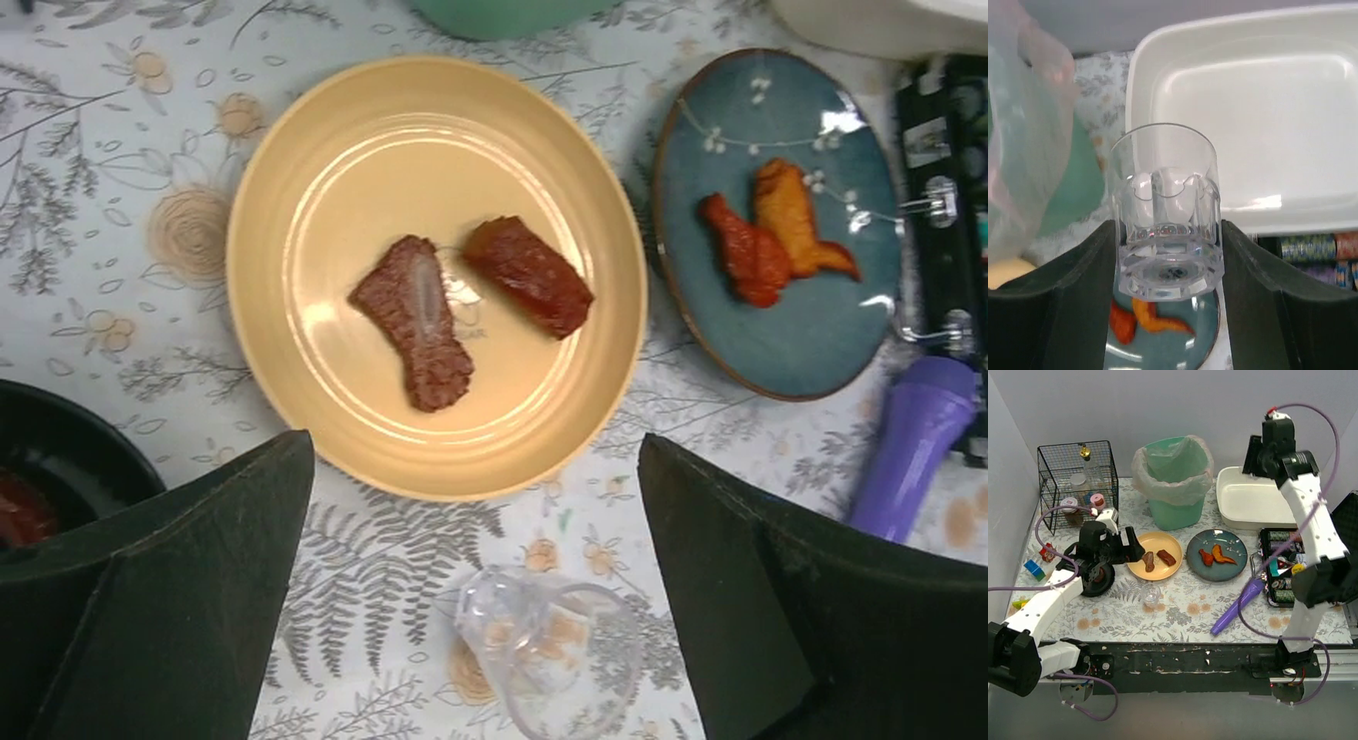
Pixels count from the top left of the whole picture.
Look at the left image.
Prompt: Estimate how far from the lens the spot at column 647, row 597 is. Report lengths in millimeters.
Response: 341mm

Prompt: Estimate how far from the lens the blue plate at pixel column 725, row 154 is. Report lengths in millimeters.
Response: 362mm

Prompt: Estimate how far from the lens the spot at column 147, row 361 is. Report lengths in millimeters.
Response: 242mm

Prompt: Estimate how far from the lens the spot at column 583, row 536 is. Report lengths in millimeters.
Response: 324mm

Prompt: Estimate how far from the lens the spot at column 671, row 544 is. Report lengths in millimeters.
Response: 127mm

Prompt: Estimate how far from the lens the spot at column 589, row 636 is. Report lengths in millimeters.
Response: 316mm

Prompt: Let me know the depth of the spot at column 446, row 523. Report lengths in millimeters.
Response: 292mm

